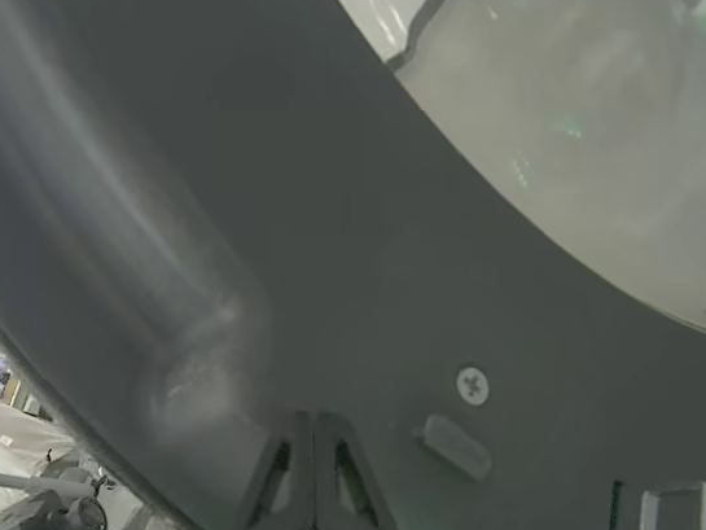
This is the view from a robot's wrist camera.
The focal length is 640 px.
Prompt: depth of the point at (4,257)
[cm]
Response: 11.1 centimeters.

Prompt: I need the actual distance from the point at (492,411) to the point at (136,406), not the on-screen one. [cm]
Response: 8.0 centimeters.

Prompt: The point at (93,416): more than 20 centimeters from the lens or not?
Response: Nope.

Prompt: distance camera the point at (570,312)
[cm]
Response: 16.8 centimeters.

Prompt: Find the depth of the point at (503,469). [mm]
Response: 143 millimeters.

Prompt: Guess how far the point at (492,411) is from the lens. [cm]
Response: 14.8 centimeters.

